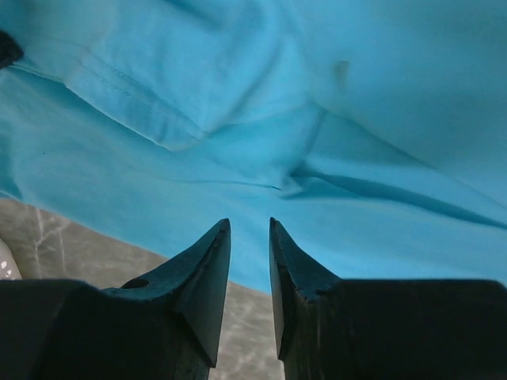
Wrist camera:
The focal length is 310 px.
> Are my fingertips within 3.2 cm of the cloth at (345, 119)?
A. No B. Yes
A. No
